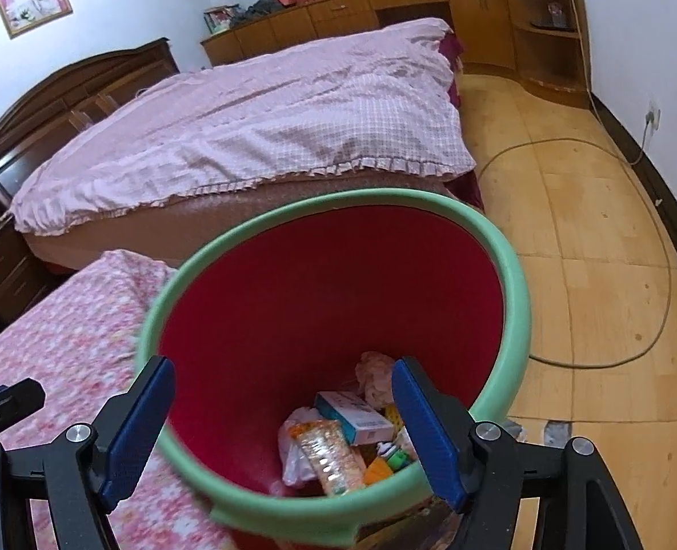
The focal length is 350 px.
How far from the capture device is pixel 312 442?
0.317m

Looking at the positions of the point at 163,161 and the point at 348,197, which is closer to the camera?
the point at 348,197

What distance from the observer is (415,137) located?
1.776 feet

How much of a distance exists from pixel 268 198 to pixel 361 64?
57.1 cm

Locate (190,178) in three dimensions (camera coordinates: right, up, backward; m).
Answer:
(-0.333, 0.222, -0.734)

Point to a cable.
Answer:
(659,231)

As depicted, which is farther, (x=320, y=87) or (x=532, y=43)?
(x=532, y=43)

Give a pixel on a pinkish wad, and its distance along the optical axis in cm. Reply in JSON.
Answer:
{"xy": [375, 371], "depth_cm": 38.1}

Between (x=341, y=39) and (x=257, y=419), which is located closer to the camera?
(x=257, y=419)

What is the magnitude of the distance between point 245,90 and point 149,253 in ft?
2.413

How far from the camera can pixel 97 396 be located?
208 millimetres

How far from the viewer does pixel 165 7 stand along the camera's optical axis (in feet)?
7.209

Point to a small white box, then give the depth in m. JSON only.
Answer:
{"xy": [355, 417], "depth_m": 0.345}

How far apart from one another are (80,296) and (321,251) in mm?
283

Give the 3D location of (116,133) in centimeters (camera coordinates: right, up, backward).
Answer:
(-113.3, 74.4, -146.5)

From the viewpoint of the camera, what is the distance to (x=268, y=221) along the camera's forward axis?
29.1 centimetres

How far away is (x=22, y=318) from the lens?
33.3cm

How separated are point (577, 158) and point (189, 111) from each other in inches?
66.42

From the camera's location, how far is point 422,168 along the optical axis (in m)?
0.535

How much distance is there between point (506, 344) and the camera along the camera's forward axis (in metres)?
0.144
